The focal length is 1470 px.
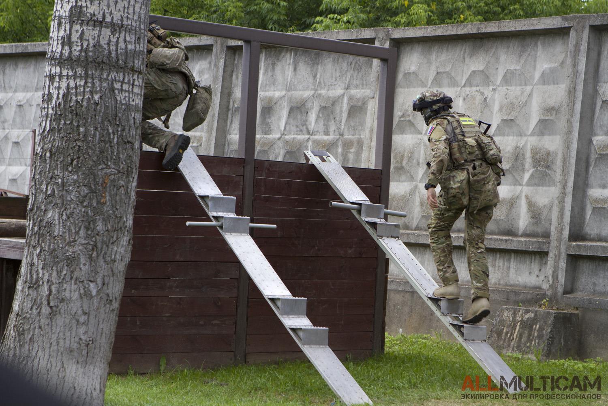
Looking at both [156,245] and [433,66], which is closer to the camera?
[156,245]

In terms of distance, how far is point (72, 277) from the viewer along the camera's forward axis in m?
7.66

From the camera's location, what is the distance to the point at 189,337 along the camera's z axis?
39.8 feet

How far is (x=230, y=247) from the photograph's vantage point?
1105 cm

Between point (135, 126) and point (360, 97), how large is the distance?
1001 centimetres

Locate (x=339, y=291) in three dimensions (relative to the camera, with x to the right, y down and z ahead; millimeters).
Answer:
(328, 816, 13586)

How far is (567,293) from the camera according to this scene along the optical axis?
1477 cm

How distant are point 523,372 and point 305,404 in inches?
111

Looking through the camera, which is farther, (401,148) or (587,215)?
(401,148)

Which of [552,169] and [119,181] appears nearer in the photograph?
[119,181]

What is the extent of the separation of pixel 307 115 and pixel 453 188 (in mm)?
6669

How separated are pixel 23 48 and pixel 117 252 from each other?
46.0 ft

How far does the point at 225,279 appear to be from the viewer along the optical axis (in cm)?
1248

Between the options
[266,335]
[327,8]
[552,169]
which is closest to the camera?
[266,335]

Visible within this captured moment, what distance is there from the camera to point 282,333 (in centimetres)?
1311

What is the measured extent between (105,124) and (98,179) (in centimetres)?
29

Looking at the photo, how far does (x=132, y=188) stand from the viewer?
7.98 meters

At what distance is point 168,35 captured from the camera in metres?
12.4

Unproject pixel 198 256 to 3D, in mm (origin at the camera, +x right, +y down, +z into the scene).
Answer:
(-880, 446, 12180)

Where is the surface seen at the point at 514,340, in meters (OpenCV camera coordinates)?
(2.11, 1.37, 14.66)

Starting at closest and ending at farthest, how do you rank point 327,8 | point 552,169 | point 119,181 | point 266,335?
point 119,181, point 266,335, point 552,169, point 327,8

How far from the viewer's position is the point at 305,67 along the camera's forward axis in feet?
60.4

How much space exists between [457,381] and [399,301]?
17.2ft
